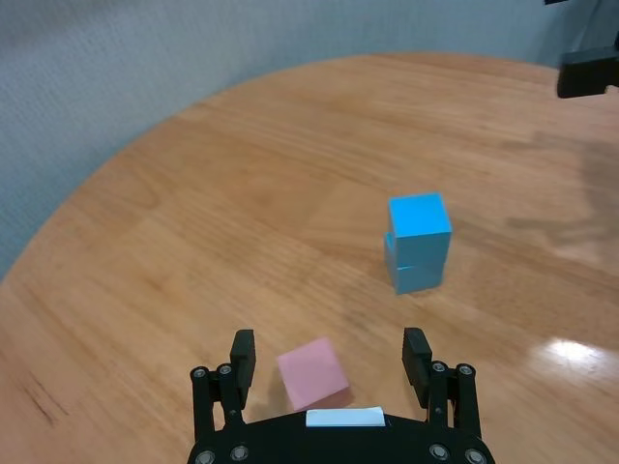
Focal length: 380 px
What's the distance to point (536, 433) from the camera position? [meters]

~0.190 meters

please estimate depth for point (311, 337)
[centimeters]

~24.2 centimeters

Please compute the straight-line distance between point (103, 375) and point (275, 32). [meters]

~0.422 meters

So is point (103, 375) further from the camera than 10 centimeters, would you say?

yes

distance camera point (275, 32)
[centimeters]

~47.1 centimeters

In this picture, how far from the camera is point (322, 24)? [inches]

~20.0 inches

